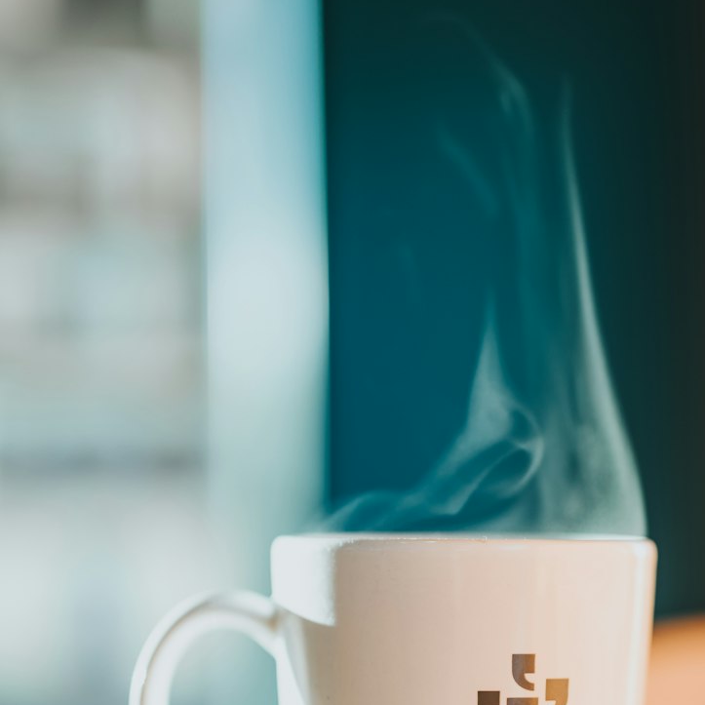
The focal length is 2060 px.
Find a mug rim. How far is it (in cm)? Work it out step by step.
Pixel: (465, 540)
Endpoints: (275, 537), (655, 543)
Size in pixels = √((655 − 275)² + (543 − 537)²) = 380 px
Actual size ≈ 8.5 cm
Depth = focal length × actual size / size in pixels = 2060 × 8.5 / 380 = 46.1 cm
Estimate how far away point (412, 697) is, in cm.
45.2
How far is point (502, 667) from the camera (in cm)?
45.3
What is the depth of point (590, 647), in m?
0.46
